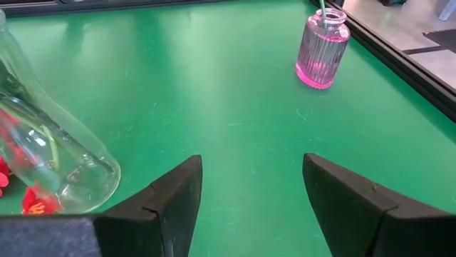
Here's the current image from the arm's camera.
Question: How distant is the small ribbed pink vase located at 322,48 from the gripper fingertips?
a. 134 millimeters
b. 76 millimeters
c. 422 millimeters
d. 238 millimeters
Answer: d

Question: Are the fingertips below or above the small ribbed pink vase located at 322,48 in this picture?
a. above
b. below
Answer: b

